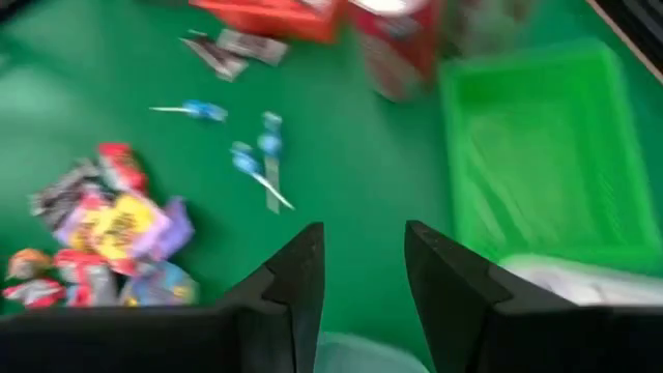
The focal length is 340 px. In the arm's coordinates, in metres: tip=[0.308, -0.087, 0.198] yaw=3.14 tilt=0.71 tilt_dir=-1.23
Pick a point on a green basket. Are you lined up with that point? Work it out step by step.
Green basket: at (528, 155)
Spot straight below the gripper: (406, 273)
Offset right in the image: about 0.107 m
Offset up in the image: about 0.094 m
Image right, in the arm's axes = (cos(yaw), sin(yaw)) = (cos(3.14), sin(3.14)) = (-1.000, 0.002)
Image up, in the arm's axes = (-sin(yaw), cos(yaw)) = (-0.002, -1.000)
Move = offset right * image right + offset up * image up = 0.107 * (-1.000, 0.002) + 0.094 * (-0.002, -1.000) = (-0.107, -0.094) m
Goal = tip + move = (0.308, -0.087) + (-0.107, -0.094) = (0.201, -0.181) m
Distance to move = sqrt((-0.107)^2 + (-0.094)^2) = 0.142 m
Lined up (within 0.02 m)? 0.142 >= 0.02, so no
